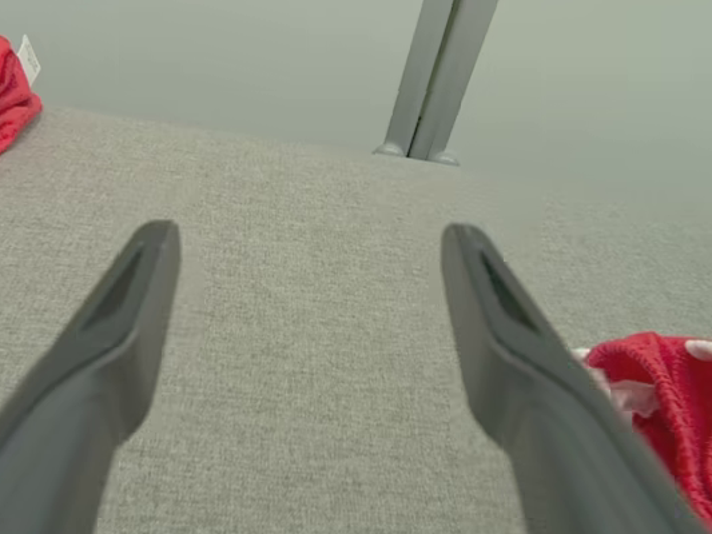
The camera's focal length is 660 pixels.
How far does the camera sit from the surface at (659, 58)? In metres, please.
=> 0.74 m
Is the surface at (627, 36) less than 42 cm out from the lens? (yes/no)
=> No
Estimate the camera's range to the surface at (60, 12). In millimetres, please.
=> 638 mm
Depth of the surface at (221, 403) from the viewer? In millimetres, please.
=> 239 mm
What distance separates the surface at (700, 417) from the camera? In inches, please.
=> 10 in
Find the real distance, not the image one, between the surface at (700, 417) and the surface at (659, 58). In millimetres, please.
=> 610 mm
